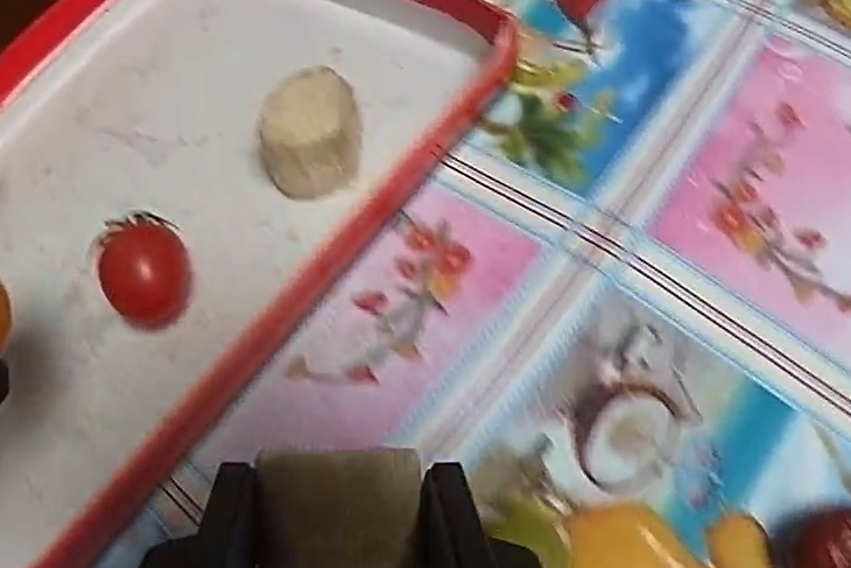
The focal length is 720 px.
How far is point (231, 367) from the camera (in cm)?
19.5
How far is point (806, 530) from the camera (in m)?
0.149
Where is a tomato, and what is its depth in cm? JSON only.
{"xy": [145, 272], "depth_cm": 21.7}
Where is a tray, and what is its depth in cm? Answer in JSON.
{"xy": [125, 98], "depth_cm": 29.4}
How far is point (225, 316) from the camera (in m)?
0.231
